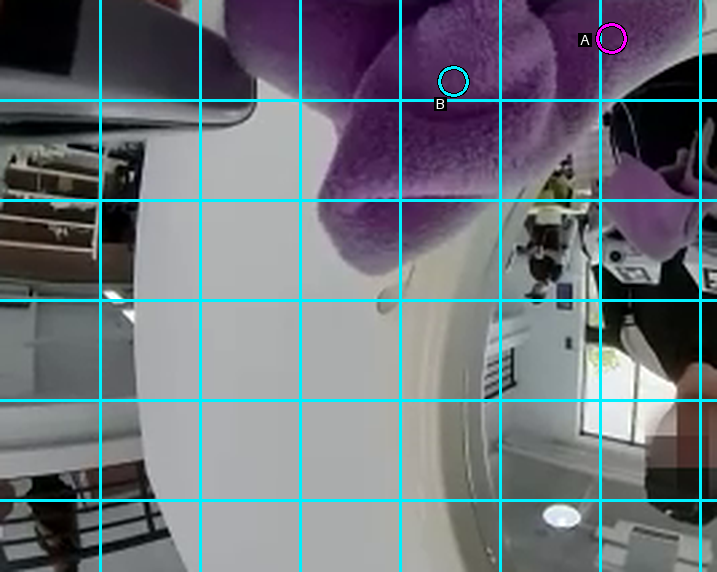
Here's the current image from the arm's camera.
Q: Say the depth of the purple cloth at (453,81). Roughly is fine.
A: 3in
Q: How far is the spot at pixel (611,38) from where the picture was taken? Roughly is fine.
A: 3in
